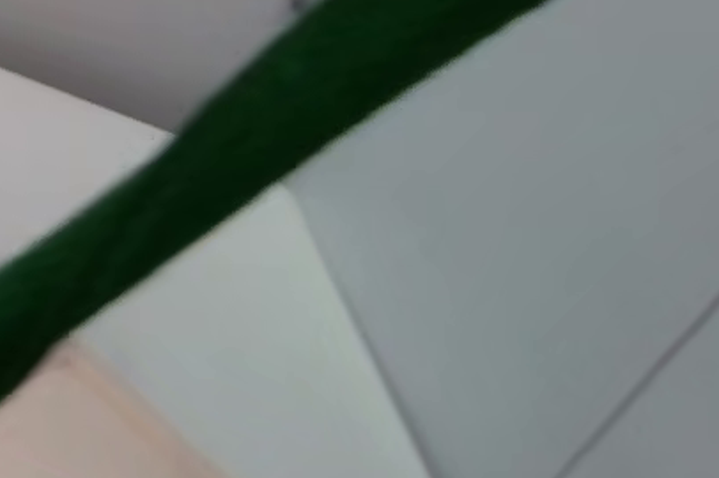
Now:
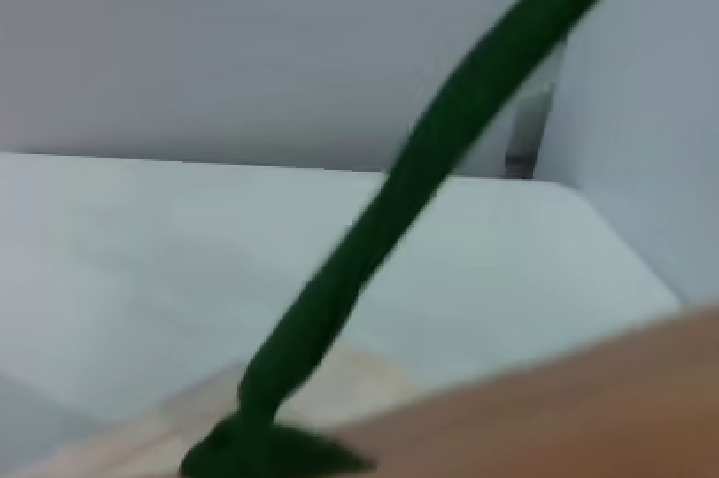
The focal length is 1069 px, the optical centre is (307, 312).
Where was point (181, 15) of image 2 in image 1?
out of view
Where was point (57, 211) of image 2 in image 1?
out of view
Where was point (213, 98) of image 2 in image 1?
out of view
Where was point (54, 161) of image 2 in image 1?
out of view
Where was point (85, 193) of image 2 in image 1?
out of view
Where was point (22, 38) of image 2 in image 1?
out of view
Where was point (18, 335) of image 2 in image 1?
out of view
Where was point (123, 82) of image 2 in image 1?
out of view
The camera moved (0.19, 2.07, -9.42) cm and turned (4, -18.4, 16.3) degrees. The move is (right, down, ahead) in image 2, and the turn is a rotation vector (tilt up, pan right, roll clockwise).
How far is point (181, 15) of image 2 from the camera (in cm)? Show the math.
In image 1: out of view, so can't triangulate
Depth ≈ 70.1 cm
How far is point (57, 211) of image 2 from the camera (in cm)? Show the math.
In image 1: out of view, so can't triangulate
Depth ≈ 63.1 cm
